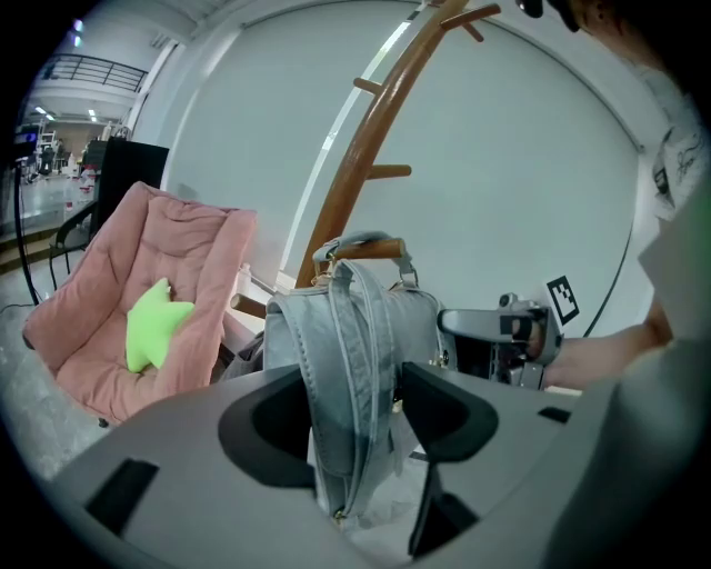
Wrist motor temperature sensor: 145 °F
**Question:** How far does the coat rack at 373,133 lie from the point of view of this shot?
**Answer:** 14.0 cm

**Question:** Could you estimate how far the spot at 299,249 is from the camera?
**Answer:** 72.0 cm

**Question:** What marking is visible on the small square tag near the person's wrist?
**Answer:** The tag bears a black-and-white blocky pattern resembling a fiducial marker.

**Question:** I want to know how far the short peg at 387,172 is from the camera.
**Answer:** 18.8 cm

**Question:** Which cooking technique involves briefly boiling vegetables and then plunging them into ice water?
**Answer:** Blanching.

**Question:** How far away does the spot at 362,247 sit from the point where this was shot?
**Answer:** 14.5 cm

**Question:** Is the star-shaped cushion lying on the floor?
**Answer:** No, it is not.

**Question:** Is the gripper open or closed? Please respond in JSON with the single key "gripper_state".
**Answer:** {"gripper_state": "open"}

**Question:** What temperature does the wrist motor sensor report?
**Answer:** 145 °F

